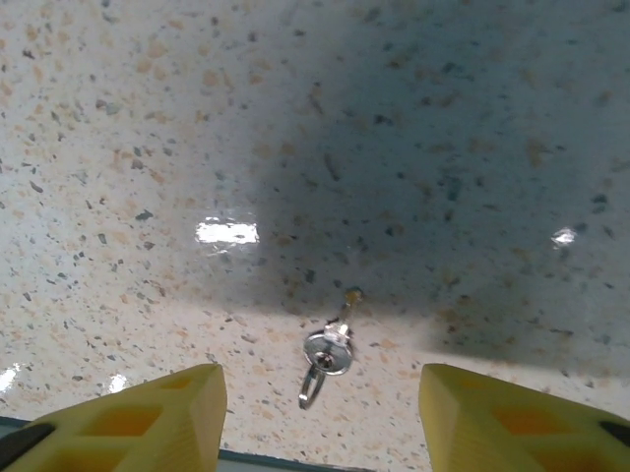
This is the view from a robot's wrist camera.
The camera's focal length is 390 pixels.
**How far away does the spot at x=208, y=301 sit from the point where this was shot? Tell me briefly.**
Looks like 11.2 centimeters.

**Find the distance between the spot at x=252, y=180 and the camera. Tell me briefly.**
Around 9.1 centimeters.

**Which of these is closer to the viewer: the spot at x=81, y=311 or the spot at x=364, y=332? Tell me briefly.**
It's the spot at x=364, y=332.

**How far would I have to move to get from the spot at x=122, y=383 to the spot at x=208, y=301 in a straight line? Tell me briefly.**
Just about 6.0 centimeters.

